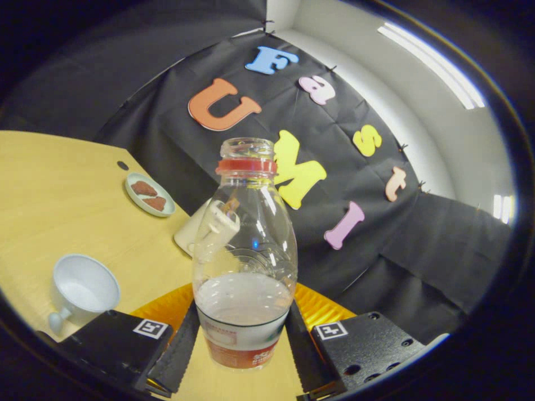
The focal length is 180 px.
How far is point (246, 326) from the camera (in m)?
0.077
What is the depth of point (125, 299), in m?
0.205
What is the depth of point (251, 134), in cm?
78.9
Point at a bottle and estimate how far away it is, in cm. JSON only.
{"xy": [245, 243], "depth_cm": 8.2}
